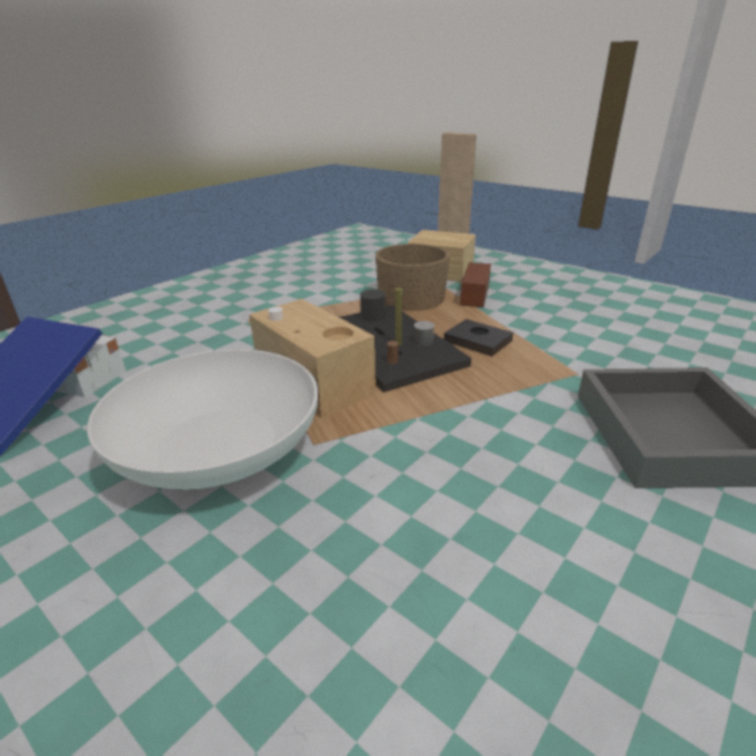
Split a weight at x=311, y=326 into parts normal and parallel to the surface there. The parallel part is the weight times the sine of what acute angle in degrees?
0
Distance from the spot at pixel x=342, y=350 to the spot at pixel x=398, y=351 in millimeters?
126
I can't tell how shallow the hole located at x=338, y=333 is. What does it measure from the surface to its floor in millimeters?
9
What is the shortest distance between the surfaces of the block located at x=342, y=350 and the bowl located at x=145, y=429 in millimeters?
4
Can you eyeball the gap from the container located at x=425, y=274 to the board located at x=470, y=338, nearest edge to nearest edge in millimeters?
72
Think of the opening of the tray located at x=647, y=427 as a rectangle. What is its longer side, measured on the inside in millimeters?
121
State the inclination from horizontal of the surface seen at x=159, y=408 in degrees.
37
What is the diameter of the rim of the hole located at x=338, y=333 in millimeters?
31
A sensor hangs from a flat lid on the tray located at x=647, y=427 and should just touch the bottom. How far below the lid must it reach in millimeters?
25
